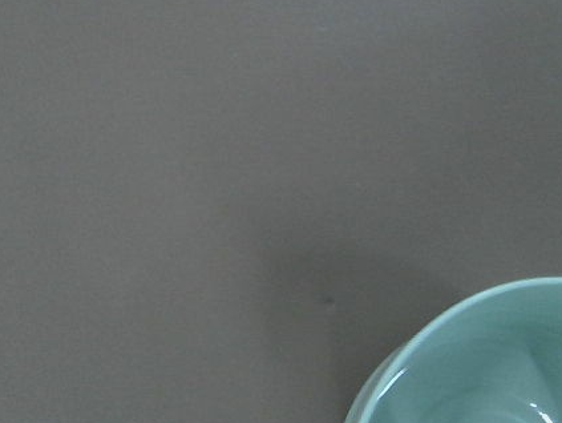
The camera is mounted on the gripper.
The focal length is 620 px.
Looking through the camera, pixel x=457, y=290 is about 200 millimeters away.
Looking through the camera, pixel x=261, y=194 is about 196 millimeters away.
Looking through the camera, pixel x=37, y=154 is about 189 millimeters away.
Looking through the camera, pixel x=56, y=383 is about 181 millimeters away.
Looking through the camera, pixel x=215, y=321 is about 189 millimeters away.
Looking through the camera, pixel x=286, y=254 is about 194 millimeters away.
